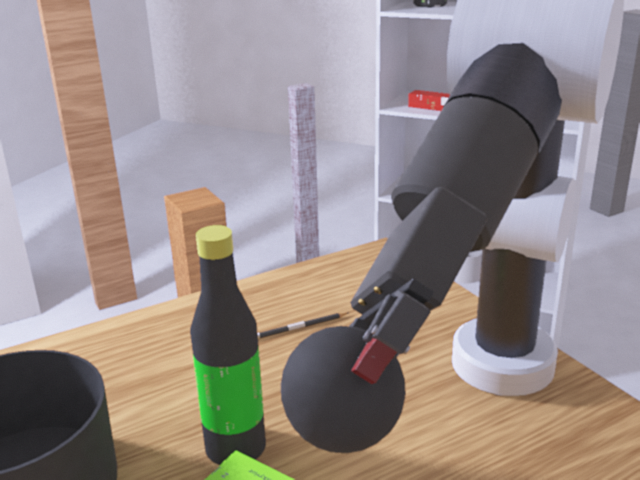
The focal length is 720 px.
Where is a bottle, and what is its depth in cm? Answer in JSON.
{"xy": [226, 354], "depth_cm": 62.0}
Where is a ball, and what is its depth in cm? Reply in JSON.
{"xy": [339, 393], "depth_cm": 35.0}
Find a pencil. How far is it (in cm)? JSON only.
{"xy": [300, 325], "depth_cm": 88.3}
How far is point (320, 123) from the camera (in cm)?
412.3
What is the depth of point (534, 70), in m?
0.42
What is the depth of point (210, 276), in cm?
60.3
